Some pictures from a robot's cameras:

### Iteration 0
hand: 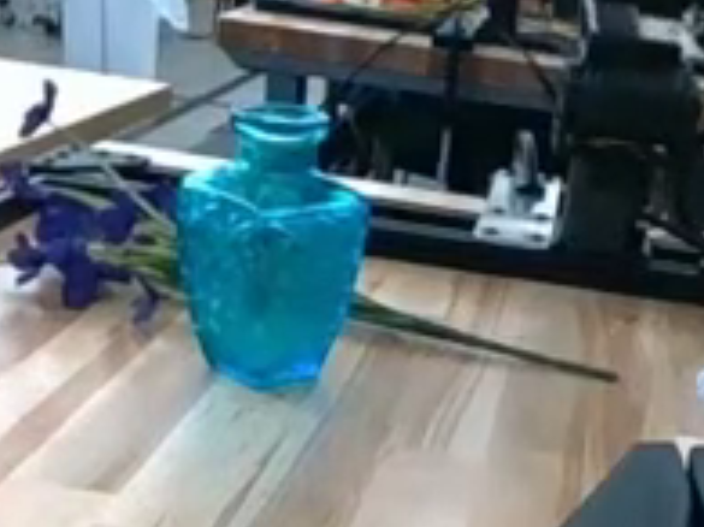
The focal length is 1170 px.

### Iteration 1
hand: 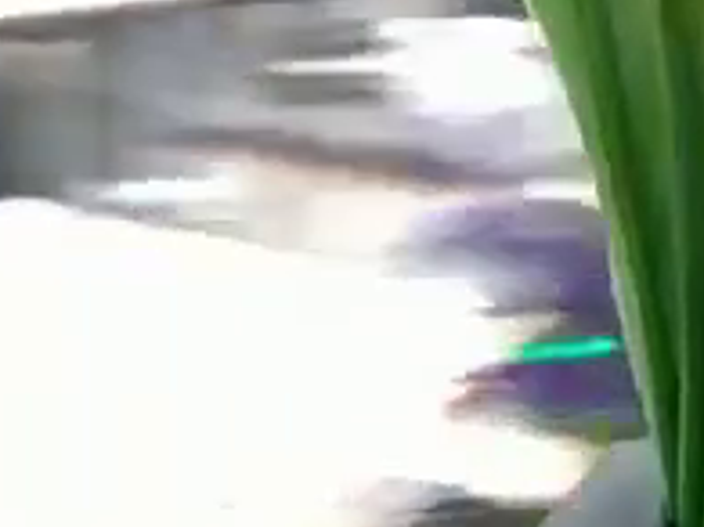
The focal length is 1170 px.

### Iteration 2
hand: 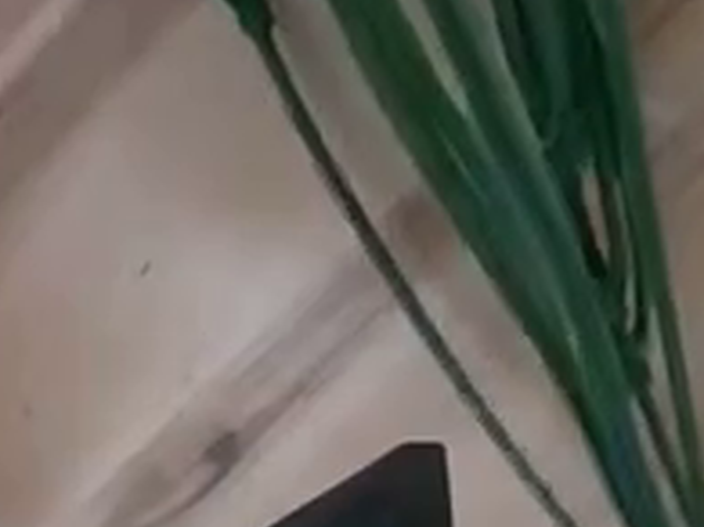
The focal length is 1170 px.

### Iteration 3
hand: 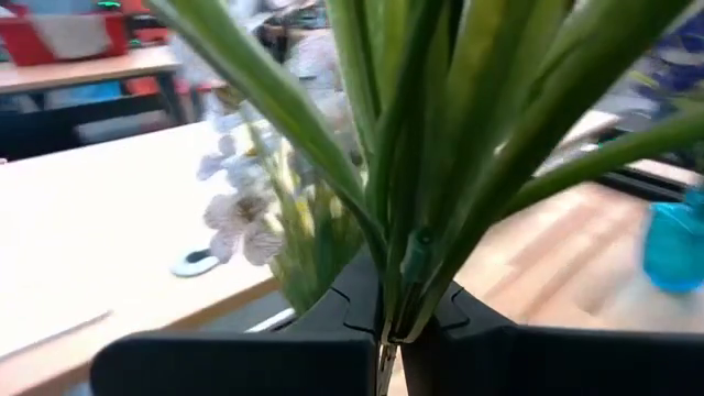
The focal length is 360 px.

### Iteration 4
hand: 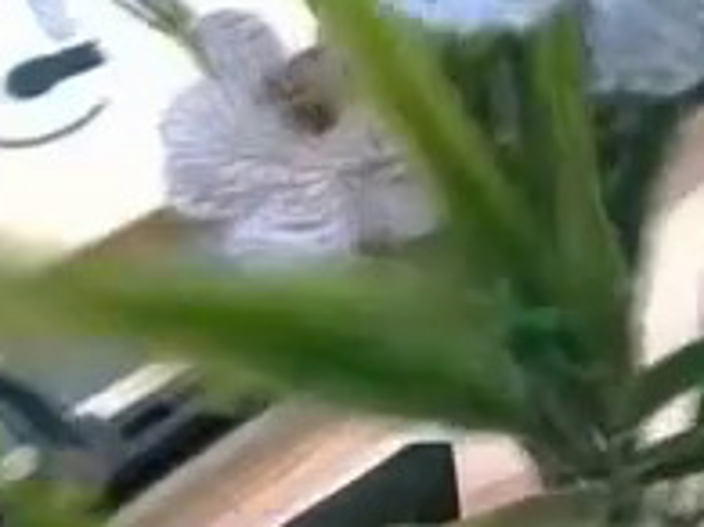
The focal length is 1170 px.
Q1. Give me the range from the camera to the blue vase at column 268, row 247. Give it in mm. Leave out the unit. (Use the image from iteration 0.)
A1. 530

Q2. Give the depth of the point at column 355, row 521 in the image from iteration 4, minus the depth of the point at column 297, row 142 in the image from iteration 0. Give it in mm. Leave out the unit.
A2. -446

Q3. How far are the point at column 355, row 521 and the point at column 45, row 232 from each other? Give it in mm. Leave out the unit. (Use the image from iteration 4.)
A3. 434

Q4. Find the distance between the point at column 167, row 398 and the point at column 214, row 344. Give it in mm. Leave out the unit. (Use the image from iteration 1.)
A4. 119

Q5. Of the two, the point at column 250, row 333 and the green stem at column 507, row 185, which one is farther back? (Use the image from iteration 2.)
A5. point at column 250, row 333

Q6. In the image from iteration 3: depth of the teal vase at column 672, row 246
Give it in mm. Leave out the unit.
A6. 403

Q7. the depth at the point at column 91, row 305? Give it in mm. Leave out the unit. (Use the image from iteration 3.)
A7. 445

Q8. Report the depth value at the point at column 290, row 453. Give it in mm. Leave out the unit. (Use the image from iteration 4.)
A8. 414

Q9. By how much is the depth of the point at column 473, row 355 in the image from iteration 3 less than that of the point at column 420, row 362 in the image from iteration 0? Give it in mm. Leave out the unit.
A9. 565

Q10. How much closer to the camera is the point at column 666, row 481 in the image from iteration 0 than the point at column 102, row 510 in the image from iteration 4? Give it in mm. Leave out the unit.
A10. 314

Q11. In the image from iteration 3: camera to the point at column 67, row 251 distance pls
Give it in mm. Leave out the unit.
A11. 542

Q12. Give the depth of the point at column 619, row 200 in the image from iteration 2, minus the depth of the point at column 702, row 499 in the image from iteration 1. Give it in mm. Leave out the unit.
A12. 56

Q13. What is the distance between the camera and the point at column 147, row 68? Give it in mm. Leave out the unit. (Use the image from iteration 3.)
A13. 1807

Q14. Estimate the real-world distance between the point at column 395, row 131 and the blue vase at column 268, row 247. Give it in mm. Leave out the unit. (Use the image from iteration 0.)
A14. 1328

